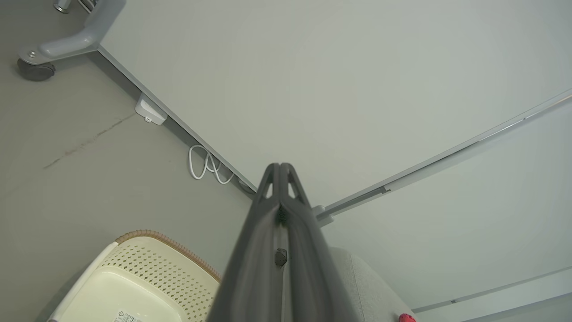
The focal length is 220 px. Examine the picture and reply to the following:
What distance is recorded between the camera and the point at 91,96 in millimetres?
585

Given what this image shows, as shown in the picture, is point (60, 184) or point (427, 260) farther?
point (427, 260)

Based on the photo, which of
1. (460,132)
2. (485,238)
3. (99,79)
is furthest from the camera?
(485,238)

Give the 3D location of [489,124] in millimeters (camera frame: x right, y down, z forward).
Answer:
(667, -95, 691)

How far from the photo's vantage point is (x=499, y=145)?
728mm

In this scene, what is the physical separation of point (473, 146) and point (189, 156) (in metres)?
1.00

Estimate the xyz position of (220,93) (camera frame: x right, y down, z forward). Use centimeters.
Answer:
(-20.3, -18.5, 66.6)

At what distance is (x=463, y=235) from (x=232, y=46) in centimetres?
126.9

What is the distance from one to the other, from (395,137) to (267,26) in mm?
532

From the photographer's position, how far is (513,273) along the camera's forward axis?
1.18 metres

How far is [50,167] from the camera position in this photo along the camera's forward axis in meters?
0.43

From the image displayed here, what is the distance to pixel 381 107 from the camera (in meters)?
0.68

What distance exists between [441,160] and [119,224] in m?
1.01

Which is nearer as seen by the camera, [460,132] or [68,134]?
[68,134]

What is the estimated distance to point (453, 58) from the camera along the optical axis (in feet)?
1.92

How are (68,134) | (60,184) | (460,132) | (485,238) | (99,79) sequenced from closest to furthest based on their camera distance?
(60,184) < (68,134) < (99,79) < (460,132) < (485,238)

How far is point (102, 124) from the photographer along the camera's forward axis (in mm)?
572

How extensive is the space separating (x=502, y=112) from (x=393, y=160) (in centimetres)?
35.9

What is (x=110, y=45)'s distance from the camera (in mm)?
596

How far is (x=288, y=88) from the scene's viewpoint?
0.65 m

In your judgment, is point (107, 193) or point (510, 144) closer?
point (107, 193)

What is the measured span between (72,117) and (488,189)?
139.6 centimetres

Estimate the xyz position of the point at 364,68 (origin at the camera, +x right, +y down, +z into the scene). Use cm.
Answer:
(22.2, -24.2, 61.3)
